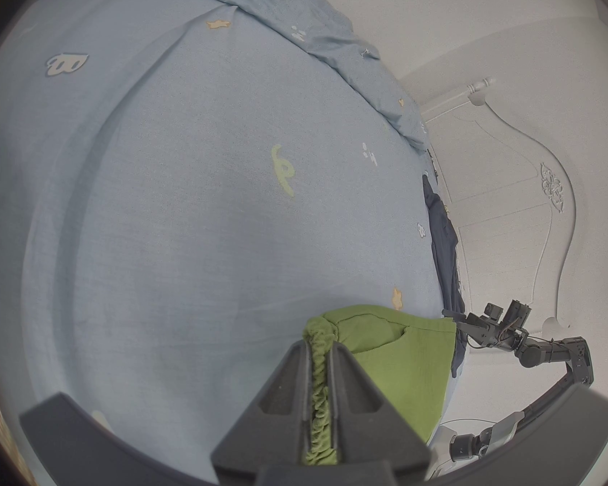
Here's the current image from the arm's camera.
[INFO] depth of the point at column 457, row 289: 53.6 cm
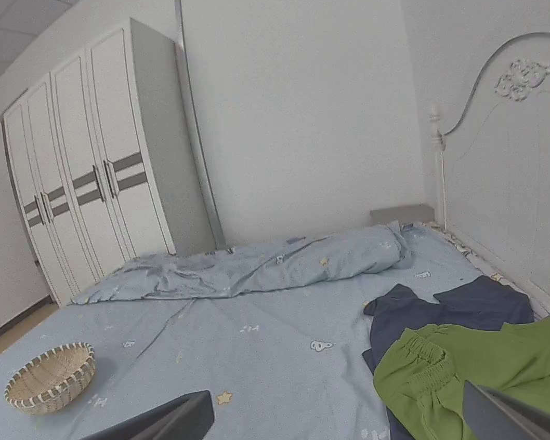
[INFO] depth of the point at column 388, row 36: 153.3 cm
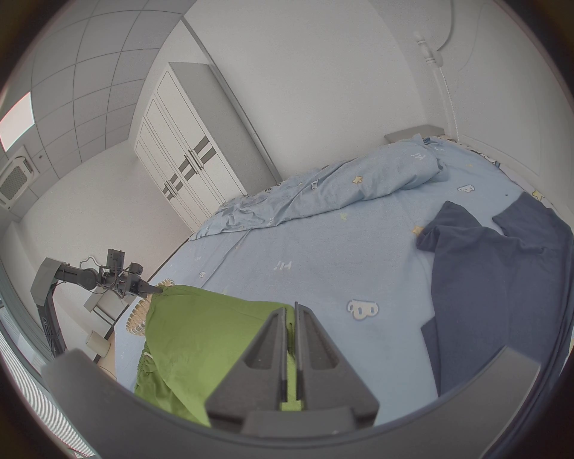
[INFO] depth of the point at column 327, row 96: 103.1 cm
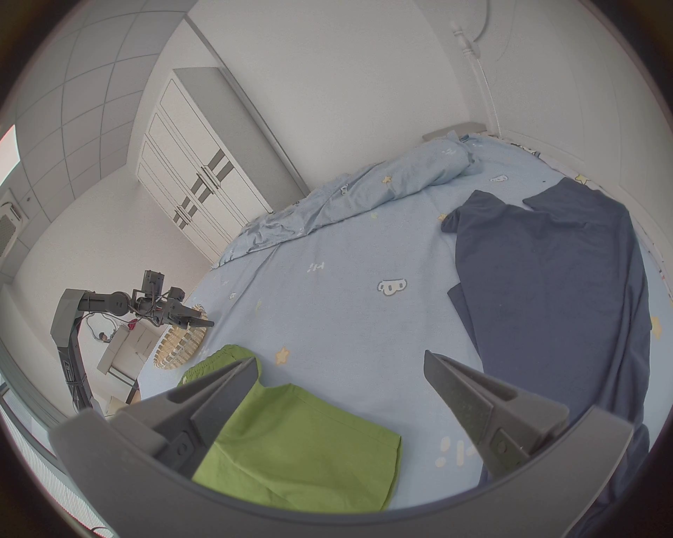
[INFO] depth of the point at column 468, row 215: 27.4 cm
